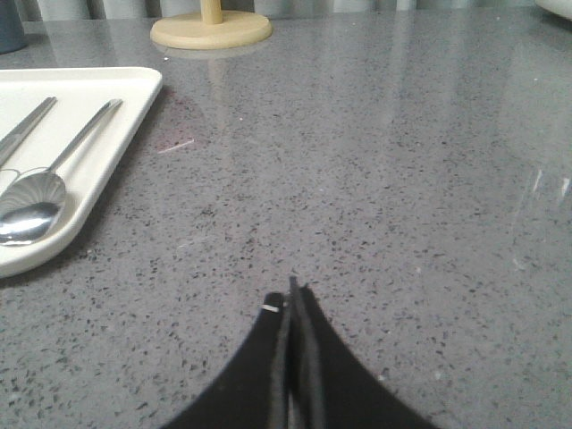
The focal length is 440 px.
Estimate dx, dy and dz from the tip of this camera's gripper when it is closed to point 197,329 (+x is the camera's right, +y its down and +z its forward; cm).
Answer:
(-3.7, 1.7, 5.8)

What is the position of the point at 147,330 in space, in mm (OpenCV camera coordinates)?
(-54, 50, 175)

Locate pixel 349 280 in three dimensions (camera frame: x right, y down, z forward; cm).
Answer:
(2.9, 3.4, 19.5)

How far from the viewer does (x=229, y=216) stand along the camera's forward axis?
0.771 feet

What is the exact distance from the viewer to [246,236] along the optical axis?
221 mm

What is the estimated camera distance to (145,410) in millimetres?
148

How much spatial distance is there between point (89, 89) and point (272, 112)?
0.171 meters

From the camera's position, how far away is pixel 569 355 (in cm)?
16.1

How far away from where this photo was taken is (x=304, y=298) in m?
0.107

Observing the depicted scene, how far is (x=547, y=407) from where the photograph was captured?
0.475 ft

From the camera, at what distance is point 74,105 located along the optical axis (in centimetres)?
36.3

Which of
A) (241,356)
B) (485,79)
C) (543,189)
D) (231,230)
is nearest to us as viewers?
(241,356)

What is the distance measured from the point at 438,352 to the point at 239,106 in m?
0.256

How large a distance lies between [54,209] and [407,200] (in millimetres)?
188

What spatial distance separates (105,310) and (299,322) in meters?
0.120

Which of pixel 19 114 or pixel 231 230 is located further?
pixel 19 114

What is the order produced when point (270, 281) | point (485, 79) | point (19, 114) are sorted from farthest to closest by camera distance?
point (485, 79)
point (19, 114)
point (270, 281)

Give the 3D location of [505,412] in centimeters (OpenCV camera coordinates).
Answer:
(7.2, 6.8, 14.4)

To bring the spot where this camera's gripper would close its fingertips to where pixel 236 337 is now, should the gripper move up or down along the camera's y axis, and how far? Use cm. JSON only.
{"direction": "down", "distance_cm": 2.0}

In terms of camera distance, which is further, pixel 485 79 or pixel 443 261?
pixel 485 79

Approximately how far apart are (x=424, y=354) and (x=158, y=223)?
5.62 inches

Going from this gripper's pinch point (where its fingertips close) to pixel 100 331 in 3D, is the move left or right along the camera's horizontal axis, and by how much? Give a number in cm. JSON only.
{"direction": "left", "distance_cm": 7.5}

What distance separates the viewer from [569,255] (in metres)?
0.205

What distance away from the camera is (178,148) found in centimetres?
30.1

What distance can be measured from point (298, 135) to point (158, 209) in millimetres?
119

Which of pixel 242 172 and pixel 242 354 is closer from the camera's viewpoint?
pixel 242 354

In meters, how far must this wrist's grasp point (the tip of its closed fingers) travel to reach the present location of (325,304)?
0.069
